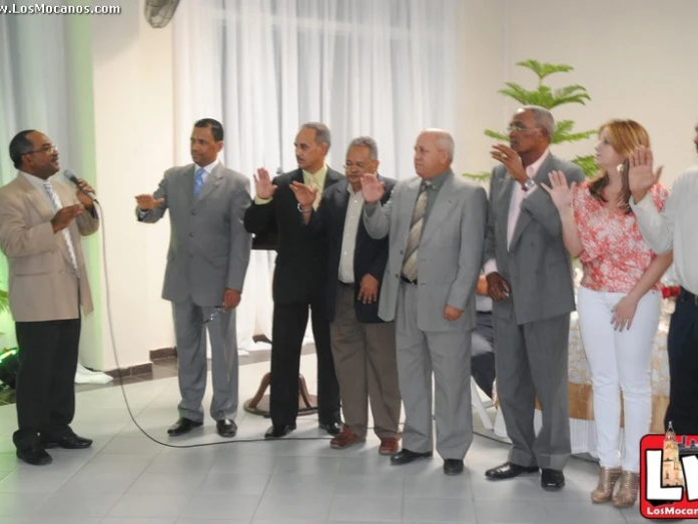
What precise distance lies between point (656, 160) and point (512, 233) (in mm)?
4061

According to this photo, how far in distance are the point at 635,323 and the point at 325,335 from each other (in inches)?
68.6

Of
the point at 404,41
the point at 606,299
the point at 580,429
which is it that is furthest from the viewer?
the point at 404,41

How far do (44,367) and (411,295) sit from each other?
1.78 metres

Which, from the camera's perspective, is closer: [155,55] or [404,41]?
[155,55]

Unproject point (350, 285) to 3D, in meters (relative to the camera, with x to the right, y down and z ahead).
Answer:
(0.01, 0.11, 4.46)

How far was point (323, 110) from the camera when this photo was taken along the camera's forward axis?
7.44 meters

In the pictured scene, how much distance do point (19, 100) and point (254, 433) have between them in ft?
9.33

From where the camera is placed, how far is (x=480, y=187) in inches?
157

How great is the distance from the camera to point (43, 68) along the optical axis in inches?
238

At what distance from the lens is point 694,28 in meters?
7.15

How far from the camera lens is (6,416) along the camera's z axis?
5279mm

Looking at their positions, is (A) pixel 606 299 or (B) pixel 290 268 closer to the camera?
(A) pixel 606 299

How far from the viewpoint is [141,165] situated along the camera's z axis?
6.23m

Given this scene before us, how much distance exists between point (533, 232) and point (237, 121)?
3796mm

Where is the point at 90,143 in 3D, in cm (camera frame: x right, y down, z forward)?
(-174, -79, 612)

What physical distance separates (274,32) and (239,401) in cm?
313

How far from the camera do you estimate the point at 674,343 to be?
11.2 ft

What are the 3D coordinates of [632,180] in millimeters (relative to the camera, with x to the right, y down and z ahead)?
(1051, -301, 3347)

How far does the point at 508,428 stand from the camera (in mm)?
4023

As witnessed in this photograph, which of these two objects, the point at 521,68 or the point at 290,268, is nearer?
the point at 290,268

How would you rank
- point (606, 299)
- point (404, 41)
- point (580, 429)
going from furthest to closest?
point (404, 41) > point (580, 429) > point (606, 299)

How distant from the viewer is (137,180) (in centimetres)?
622
